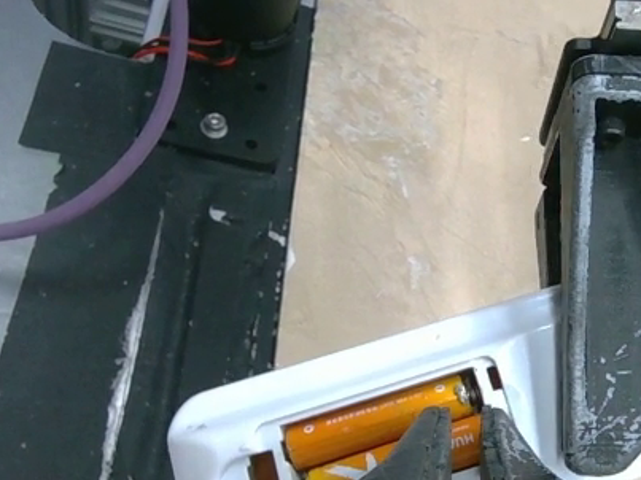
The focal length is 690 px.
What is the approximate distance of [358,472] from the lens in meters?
0.148

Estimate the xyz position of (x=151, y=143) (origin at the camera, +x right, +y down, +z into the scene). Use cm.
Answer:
(-6.6, -3.8, 30.6)

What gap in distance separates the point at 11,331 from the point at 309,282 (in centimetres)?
12.8

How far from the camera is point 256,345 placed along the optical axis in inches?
13.21

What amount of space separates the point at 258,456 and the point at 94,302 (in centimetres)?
19.4

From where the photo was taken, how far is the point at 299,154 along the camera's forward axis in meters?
0.393

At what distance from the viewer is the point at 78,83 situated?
383mm

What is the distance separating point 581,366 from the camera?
0.135 metres

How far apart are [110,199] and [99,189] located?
0.171ft

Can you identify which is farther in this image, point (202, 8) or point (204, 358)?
point (202, 8)

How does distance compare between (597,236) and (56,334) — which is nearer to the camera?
(597,236)

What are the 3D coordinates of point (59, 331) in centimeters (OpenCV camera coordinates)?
(-10.8, 4.0, 32.0)

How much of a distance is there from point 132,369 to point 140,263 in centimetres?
5.2

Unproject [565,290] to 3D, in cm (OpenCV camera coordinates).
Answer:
(5.2, 1.1, 14.2)

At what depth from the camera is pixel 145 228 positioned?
352mm

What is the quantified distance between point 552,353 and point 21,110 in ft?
0.995

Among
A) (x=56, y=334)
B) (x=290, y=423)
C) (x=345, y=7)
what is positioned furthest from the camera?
(x=345, y=7)

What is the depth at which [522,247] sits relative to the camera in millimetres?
399

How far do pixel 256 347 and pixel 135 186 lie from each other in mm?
98

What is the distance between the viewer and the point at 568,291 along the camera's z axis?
139 millimetres

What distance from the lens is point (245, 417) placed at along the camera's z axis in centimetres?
15.7

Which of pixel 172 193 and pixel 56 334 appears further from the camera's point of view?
pixel 172 193

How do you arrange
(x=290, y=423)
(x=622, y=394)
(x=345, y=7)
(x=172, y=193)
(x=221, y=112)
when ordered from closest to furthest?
1. (x=622, y=394)
2. (x=290, y=423)
3. (x=172, y=193)
4. (x=221, y=112)
5. (x=345, y=7)
